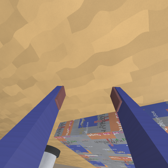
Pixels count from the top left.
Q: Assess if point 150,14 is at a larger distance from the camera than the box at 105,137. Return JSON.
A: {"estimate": false}
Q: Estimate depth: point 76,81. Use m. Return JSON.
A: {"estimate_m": 0.105}
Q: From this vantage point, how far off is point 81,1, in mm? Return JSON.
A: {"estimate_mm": 60}
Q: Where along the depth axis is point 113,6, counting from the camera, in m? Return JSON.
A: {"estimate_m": 0.059}
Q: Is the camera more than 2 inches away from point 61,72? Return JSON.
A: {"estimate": true}
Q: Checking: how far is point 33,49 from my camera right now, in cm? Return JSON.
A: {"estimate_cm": 9.0}
